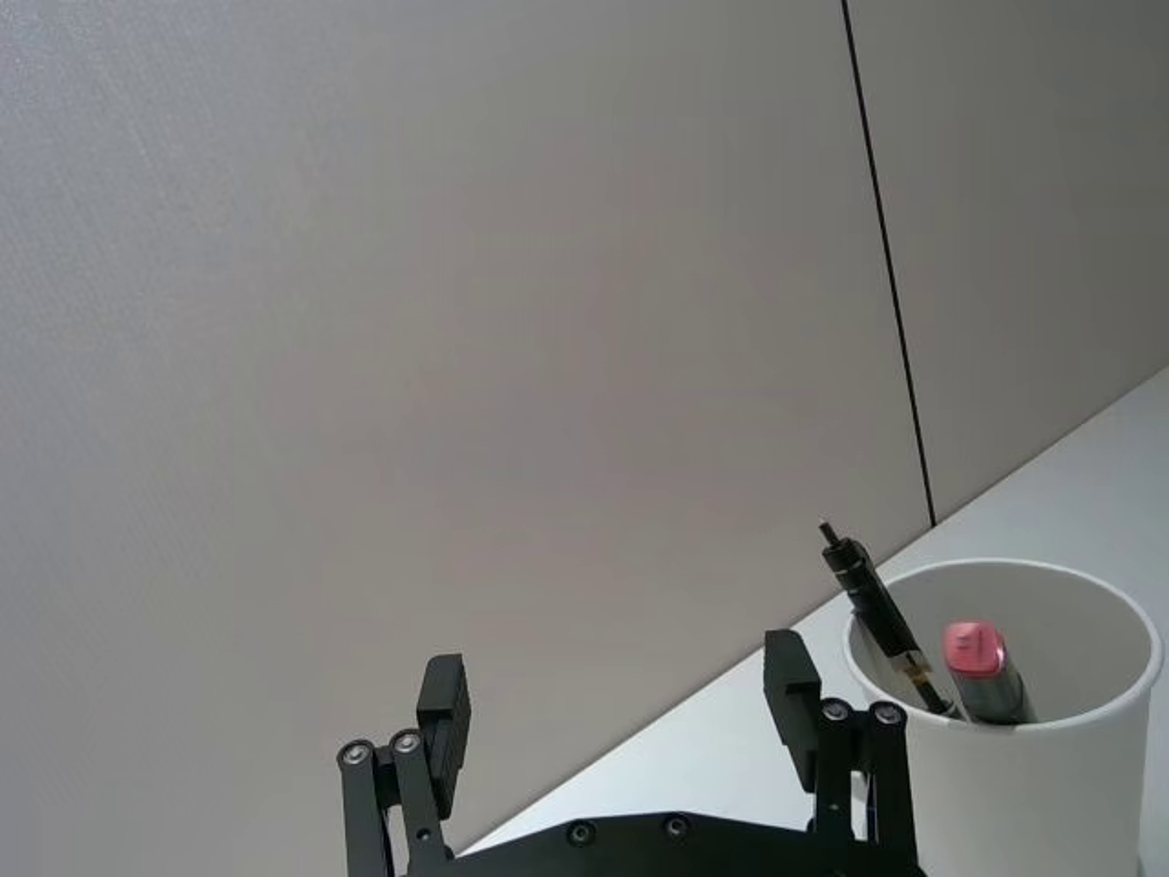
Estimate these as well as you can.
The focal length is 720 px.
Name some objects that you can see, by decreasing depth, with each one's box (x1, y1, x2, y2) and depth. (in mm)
black pen: [818, 521, 961, 718]; 250 mm
white cup: [844, 559, 1164, 877]; 201 mm
pink and gray marker: [943, 621, 1036, 725]; 179 mm

